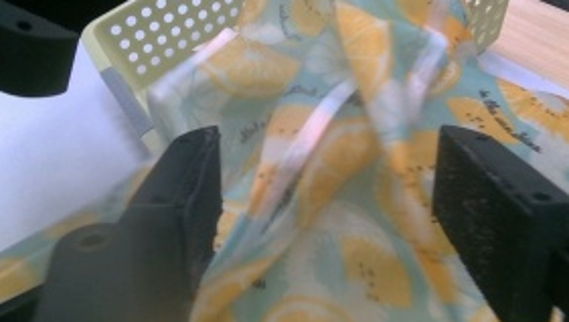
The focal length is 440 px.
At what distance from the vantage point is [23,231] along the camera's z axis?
1.184ft

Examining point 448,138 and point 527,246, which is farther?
point 448,138

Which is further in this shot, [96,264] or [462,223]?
[462,223]

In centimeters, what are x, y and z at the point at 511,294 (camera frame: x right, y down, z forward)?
(3.9, 2.3, 7.7)

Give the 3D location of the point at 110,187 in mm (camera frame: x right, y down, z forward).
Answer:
(-143, 21, 366)

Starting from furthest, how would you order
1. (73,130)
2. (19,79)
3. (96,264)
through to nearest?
(73,130) → (19,79) → (96,264)

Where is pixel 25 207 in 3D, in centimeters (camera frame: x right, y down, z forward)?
(-21.8, 3.9, 37.5)

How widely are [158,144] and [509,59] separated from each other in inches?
11.68

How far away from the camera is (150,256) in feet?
0.22

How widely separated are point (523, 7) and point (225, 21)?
28.6 cm

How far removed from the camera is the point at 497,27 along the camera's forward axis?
34.4 centimetres

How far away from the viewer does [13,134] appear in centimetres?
42.7

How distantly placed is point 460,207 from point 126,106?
250 mm

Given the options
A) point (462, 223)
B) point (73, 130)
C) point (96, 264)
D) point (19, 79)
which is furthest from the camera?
point (73, 130)

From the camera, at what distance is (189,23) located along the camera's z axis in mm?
407

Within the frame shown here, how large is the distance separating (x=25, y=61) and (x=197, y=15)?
326 mm

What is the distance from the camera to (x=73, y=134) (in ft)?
1.34

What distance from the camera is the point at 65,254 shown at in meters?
0.06

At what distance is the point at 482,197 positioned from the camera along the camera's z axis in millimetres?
84

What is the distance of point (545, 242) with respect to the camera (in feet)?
0.24

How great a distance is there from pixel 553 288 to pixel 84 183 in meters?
0.37

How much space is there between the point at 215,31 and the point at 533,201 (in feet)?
1.29

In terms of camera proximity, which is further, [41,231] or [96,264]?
[41,231]
